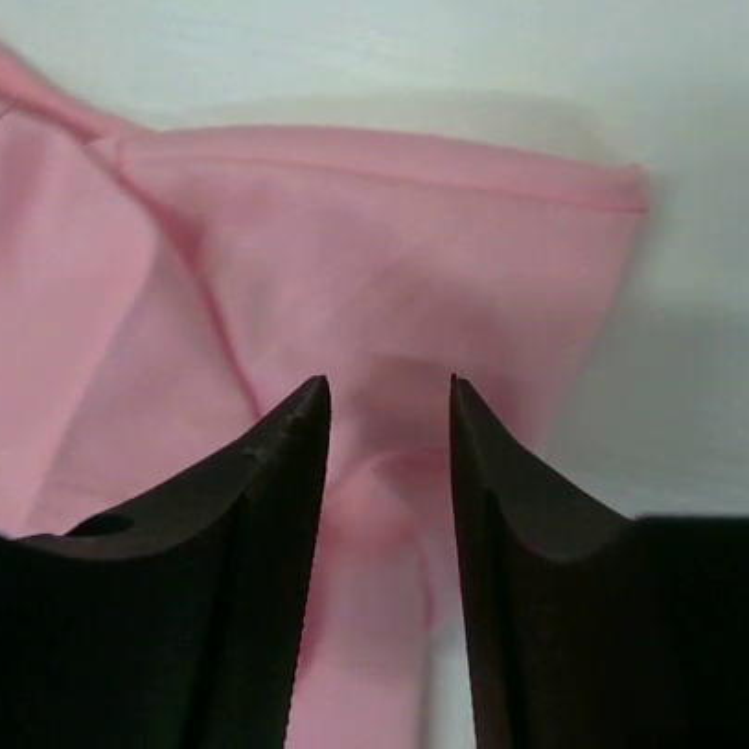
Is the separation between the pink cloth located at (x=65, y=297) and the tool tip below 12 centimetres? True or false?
True
